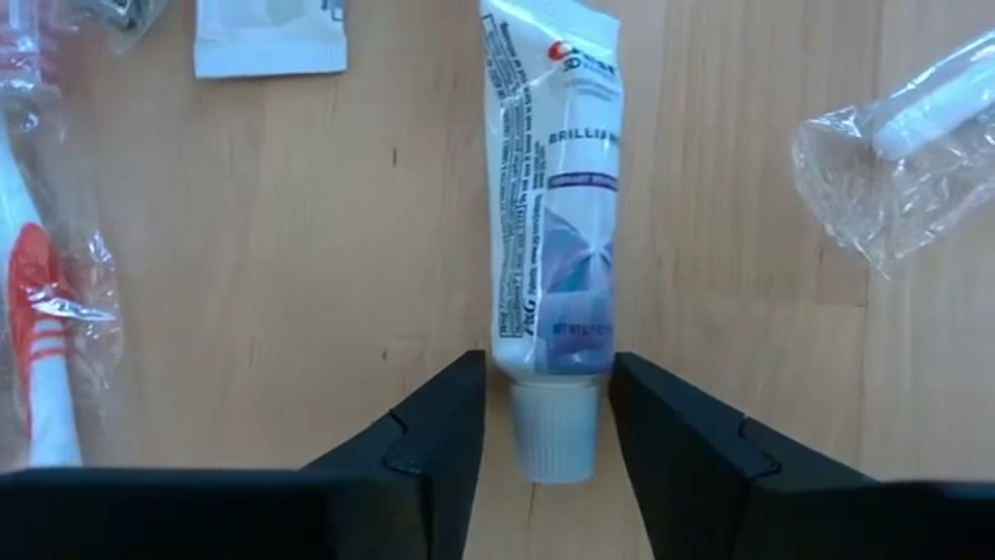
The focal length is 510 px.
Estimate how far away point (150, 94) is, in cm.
11.6
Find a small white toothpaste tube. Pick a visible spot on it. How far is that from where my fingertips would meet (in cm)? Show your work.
Where the fingertips would meet: pixel (548, 373), depth ~ 11.0 cm
Small white toothpaste tube: pixel (552, 234), depth ~ 8.1 cm
Ahead = object depth - fingertip depth = 8.1 - 11.0 = -2.9 cm
Right of the fingertips ~ -0.2 cm
Down from the fingertips ~ -2.7 cm
Total distance = sqrt(ahead**2 + right**2 + down**2) = sqrt((-2.9)**2 + (-0.2)**2 + (-2.7)**2) = 4.0 cm
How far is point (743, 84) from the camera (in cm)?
10.0
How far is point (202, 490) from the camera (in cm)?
3.5
